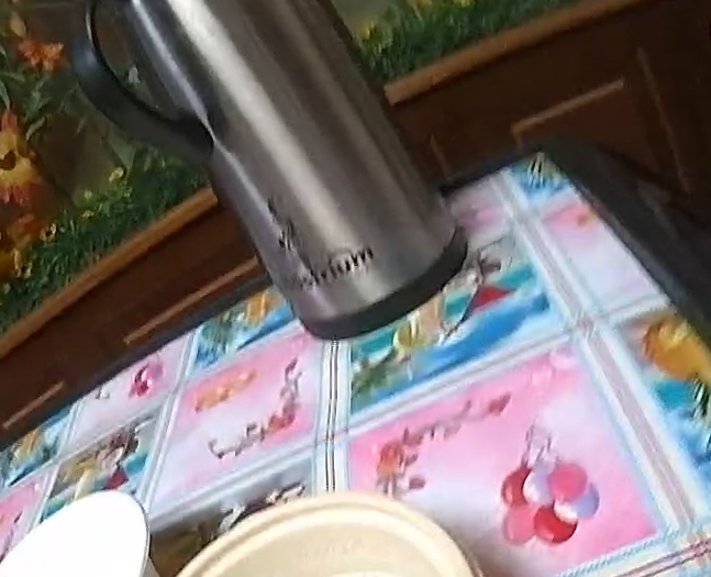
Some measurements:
Depth of pixel (231, 522) from the viewer?
(A) 66 centimeters
(B) 128 centimeters
(C) 17 centimeters
(D) 34 centimeters
(D)
the depth at pixel (570, 496)?
(A) 12 centimeters
(B) 24 centimeters
(B)
Which is nearer in depth, pixel (600, 452) or pixel (585, 129)?
(A) pixel (585, 129)
(B) pixel (600, 452)
(B)
Distance between pixel (340, 229) and pixel (374, 45) please
(A) 51 centimeters
(B) 90 centimeters
(B)
how far is pixel (360, 199) from pixel (585, 129) in real life
(A) 92 centimeters
(B) 49 centimeters
(C) 329 centimeters
(D) 174 centimeters
(A)
which one closer to camera, pixel (360, 199) or pixel (374, 45)?
(A) pixel (374, 45)
(B) pixel (360, 199)
(B)
